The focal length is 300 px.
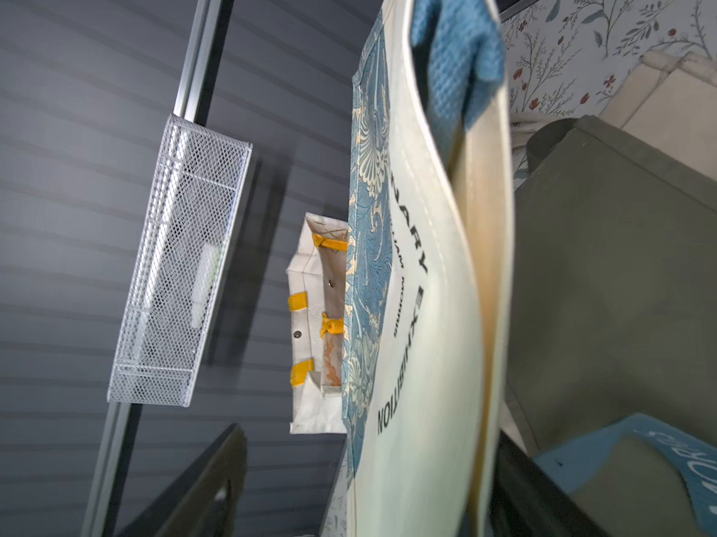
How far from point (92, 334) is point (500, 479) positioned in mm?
631

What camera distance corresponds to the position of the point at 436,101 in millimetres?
71

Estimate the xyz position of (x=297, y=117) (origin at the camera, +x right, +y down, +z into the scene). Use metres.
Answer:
(-0.112, -0.261, 0.558)

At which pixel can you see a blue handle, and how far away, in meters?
(456, 60), 0.066 meters

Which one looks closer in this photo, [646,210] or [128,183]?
[646,210]

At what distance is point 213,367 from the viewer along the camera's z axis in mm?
584

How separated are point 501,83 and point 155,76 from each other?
0.578 metres

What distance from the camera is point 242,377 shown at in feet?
2.000

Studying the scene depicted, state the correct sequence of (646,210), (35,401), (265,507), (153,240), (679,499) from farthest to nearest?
1. (265,507)
2. (35,401)
3. (153,240)
4. (646,210)
5. (679,499)

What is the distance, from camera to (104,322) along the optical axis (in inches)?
19.55

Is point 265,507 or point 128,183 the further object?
point 265,507

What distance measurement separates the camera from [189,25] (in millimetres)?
469

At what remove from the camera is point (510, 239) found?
64mm

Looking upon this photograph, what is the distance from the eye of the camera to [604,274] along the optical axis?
0.263 meters

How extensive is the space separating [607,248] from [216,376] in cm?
63.1

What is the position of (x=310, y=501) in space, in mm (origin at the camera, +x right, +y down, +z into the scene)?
(-115, 530, 732)

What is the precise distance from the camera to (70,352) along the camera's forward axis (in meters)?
0.487
